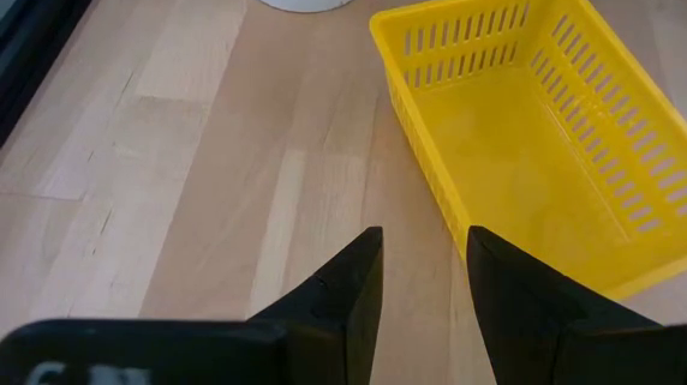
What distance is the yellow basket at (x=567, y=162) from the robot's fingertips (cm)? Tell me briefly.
14.6cm in a straight line.
